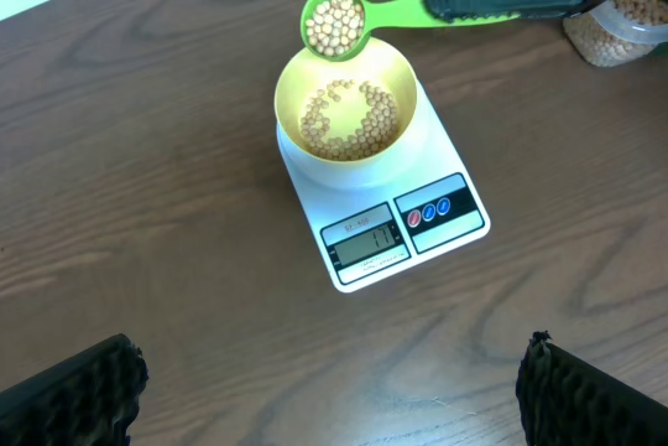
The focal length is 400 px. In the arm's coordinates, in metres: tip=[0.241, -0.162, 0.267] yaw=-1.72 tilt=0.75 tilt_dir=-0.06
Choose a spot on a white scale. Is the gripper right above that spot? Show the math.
White scale: at (390, 224)
Spot straight below the gripper: (357, 349)
Offset right in the picture: about 0.030 m
Offset up in the picture: about 0.108 m
Picture right, in the arm's axes = (cos(yaw), sin(yaw)) = (cos(-1.72), sin(-1.72)) = (-0.149, -0.989)
Picture up, in the arm's axes = (-sin(yaw), cos(yaw)) = (0.989, -0.149)
Move = offset right * picture right + offset up * picture up = 0.030 * (-0.149, -0.989) + 0.108 * (0.989, -0.149) = (0.102, -0.046) m
Goal = tip + move = (0.241, -0.162) + (0.102, -0.046) = (0.343, -0.208) m
Length of the move = sqrt(0.102^2 + (-0.046)^2) = 0.112 m
Lined up (within 0.02 m)? 0.112 >= 0.02, so no
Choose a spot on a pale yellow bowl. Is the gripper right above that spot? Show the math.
Pale yellow bowl: at (379, 66)
Spot straight below the gripper: (357, 349)
Offset right in the picture: about 0.021 m
Offset up in the picture: about 0.241 m
Picture right, in the arm's axes = (cos(yaw), sin(yaw)) = (cos(-1.72), sin(-1.72)) = (-0.149, -0.989)
Picture up, in the arm's axes = (-sin(yaw), cos(yaw)) = (0.989, -0.149)
Move = offset right * picture right + offset up * picture up = 0.021 * (-0.149, -0.989) + 0.241 * (0.989, -0.149) = (0.235, -0.057) m
Goal = tip + move = (0.241, -0.162) + (0.235, -0.057) = (0.476, -0.219) m
Length of the move = sqrt(0.235^2 + (-0.057)^2) = 0.242 m
Lined up (within 0.02 m)? 0.242 >= 0.02, so no
